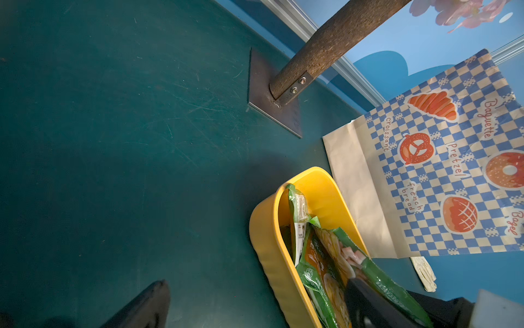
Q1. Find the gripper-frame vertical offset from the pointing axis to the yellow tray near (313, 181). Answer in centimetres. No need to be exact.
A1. 4 down

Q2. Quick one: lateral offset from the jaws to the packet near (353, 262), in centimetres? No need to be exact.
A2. 11 to the right

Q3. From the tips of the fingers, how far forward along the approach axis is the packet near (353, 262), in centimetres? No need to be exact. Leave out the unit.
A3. 8

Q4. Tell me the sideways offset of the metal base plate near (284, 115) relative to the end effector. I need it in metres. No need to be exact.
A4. 0.05 to the right

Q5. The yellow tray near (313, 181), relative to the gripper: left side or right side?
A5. right

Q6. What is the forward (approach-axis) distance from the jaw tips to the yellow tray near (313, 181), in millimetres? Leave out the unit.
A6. 173

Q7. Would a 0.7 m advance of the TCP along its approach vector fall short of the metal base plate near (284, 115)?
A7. nope

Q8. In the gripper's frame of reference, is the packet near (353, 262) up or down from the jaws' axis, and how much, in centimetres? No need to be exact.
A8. 8 down

